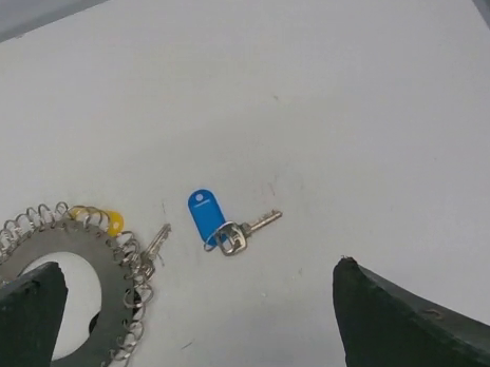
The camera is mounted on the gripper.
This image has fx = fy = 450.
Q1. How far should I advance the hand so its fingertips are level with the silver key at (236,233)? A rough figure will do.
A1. Approx. 5 in.

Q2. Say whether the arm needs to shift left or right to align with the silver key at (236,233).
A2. Right.

